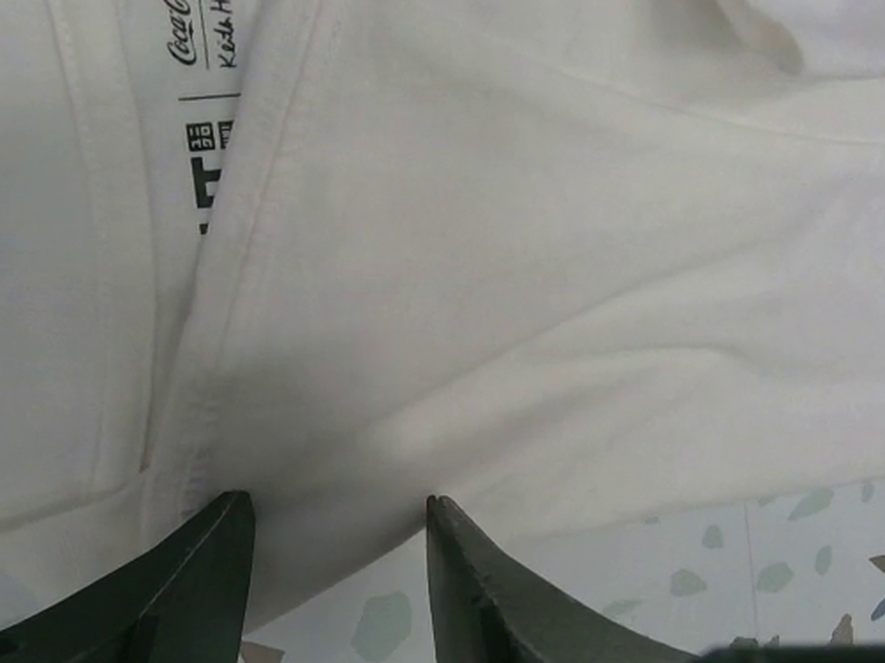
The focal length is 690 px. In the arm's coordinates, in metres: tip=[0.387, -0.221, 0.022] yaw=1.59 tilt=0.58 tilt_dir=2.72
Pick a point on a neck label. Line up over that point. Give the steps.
Neck label: pixel (205, 73)
Spot straight below the gripper: (327, 491)
Error right in the picture ≈ -0.022 m
Error up in the picture ≈ 0.085 m
Picture right, in the arm's axes = (cos(yaw), sin(yaw)) = (cos(1.59), sin(1.59)) = (-0.019, 1.000)
Picture up, in the arm's axes = (-sin(yaw), cos(yaw)) = (-1.000, -0.019)
Move = error right × picture right + error up × picture up = -0.022 × (-0.019, 1.000) + 0.085 × (-1.000, -0.019) = (-0.085, -0.024) m
Target = tip + move = (0.387, -0.221) + (-0.085, -0.024) = (0.302, -0.245) m
Distance to move = √((-0.085)² + (-0.024)²) = 0.088 m
Lined up already (within 0.02 m)? 0.088 ≥ 0.02, so no
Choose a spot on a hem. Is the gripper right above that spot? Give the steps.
Hem: pixel (337, 505)
Spot straight below the gripper: (327, 491)
Error right in the picture ≈ 0.002 m
Error up in the picture ≈ -0.004 m
Picture right, in the arm's axes = (cos(yaw), sin(yaw)) = (cos(1.59), sin(1.59)) = (-0.019, 1.000)
Picture up, in the arm's axes = (-sin(yaw), cos(yaw)) = (-1.000, -0.019)
Move = error right × picture right + error up × picture up = 0.002 × (-0.019, 1.000) + (-0.004) × (-1.000, -0.019) = (0.004, 0.002) m
Target = tip + move = (0.387, -0.221) + (0.004, 0.002) = (0.391, -0.219) m
Distance to move = √(0.004² + 0.002²) = 0.004 m
Lined up (within 0.02 m)? 0.004 < 0.02, so yes
